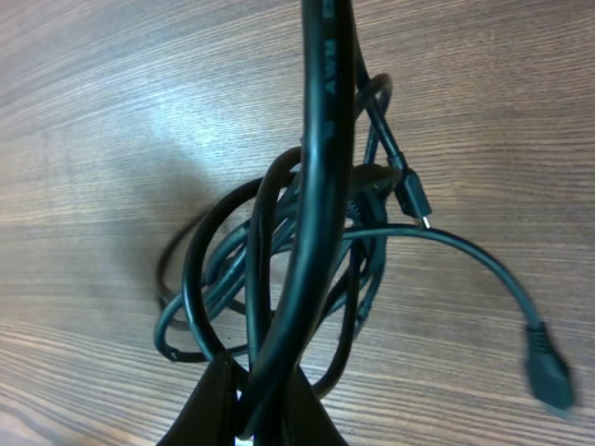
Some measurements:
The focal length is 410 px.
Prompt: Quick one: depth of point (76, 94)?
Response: Point (76, 94) is at a depth of 39.7 centimetres.

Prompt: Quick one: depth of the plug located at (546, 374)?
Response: The plug located at (546, 374) is at a depth of 25.2 centimetres.

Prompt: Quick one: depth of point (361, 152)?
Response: Point (361, 152) is at a depth of 28.5 centimetres.

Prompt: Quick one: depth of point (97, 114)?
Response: Point (97, 114) is at a depth of 38.6 centimetres.

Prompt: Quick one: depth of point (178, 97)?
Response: Point (178, 97) is at a depth of 34.5 centimetres.

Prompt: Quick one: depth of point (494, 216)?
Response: Point (494, 216) is at a depth of 25.7 centimetres.

